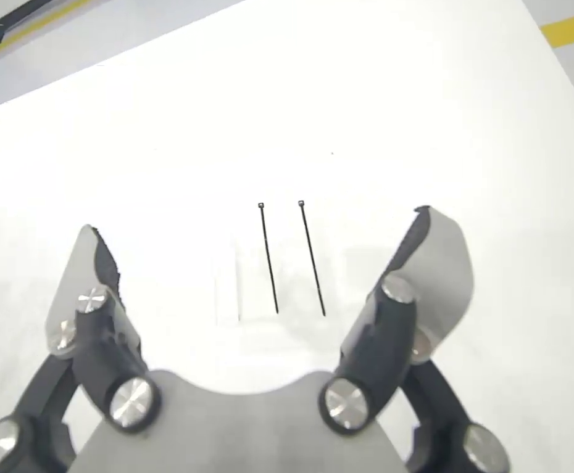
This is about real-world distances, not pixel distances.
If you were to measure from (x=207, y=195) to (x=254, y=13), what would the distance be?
0.282m

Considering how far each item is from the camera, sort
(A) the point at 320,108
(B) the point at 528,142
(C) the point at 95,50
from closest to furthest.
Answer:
(B) the point at 528,142
(A) the point at 320,108
(C) the point at 95,50

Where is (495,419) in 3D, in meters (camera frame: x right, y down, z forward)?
(0.130, 0.114, 0.209)

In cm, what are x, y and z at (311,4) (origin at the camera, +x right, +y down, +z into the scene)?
(3.3, -30.3, 34.1)

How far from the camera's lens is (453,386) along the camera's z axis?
0.709 feet

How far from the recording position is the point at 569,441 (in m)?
0.199

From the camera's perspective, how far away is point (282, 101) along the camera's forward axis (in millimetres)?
317

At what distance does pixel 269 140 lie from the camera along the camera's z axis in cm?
30.8

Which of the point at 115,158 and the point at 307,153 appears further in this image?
the point at 115,158

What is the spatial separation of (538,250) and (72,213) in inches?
19.96

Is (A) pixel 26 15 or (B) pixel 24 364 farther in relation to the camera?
(A) pixel 26 15

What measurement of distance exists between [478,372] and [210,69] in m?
0.429

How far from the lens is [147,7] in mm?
1510

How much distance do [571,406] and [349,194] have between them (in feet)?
0.631

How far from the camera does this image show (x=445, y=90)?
26.9 cm

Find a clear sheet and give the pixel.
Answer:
[226, 297]

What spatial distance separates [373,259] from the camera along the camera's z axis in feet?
0.816

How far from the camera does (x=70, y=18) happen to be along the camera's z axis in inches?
67.02
